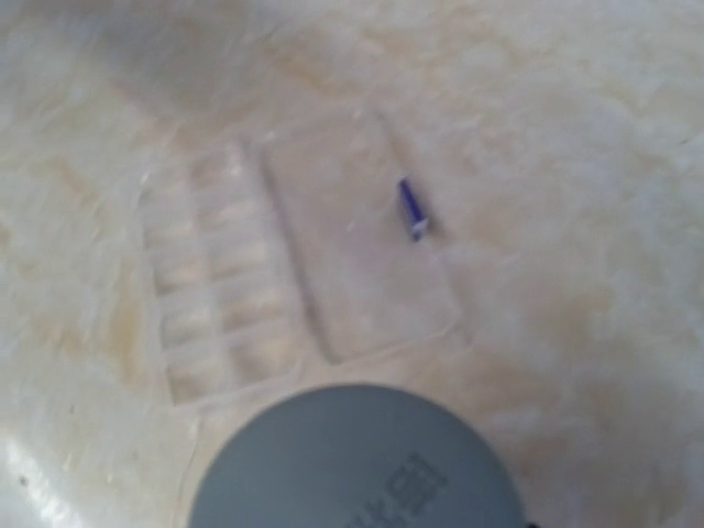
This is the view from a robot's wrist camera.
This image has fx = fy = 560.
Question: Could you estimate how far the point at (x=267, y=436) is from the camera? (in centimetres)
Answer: About 8.5 cm.

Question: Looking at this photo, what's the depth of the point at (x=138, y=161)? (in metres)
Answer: About 0.298 m.

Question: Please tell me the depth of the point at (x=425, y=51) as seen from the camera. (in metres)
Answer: About 0.323 m.

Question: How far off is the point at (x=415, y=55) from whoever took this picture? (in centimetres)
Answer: About 32.2 cm.

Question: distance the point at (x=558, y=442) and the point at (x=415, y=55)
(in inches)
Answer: About 9.0 in.

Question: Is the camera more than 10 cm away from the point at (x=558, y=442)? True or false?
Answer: True.

